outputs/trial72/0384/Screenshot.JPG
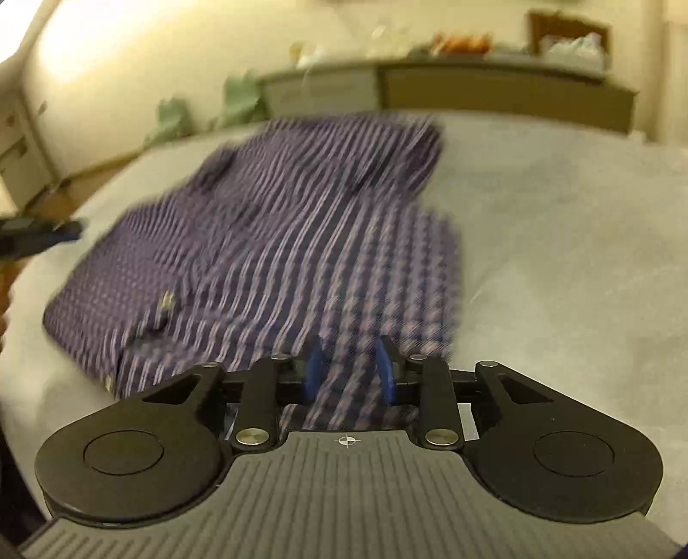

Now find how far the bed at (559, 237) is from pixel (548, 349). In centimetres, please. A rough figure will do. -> 13 cm
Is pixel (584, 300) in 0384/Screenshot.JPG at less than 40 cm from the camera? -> yes
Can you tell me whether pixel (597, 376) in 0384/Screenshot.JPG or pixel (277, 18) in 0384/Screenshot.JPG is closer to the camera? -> pixel (597, 376) in 0384/Screenshot.JPG
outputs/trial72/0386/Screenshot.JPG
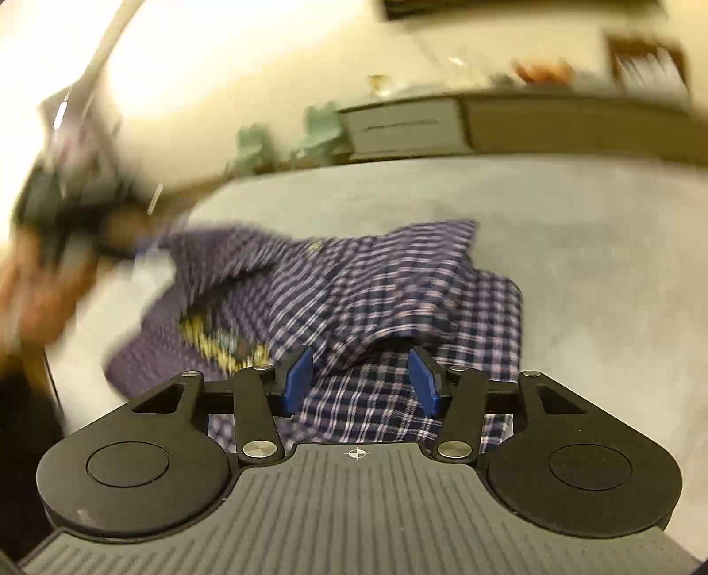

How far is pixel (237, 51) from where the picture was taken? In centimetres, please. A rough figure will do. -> 183 cm
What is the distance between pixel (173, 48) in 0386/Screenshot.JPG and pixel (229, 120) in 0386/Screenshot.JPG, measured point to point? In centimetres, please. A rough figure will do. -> 101 cm
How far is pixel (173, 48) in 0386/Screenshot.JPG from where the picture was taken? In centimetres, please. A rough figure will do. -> 199 cm
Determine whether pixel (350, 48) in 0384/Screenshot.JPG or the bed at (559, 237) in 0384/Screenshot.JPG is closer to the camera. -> the bed at (559, 237) in 0384/Screenshot.JPG
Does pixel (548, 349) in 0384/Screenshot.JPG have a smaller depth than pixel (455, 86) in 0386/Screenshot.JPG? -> yes
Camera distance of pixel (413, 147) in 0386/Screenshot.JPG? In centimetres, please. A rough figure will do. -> 147 cm
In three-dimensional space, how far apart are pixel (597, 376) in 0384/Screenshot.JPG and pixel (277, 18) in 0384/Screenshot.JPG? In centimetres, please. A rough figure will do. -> 201 cm
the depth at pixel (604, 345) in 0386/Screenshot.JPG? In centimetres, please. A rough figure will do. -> 22 cm
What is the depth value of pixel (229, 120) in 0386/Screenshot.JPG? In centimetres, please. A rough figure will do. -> 231 cm
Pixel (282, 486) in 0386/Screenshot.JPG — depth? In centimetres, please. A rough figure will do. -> 5 cm
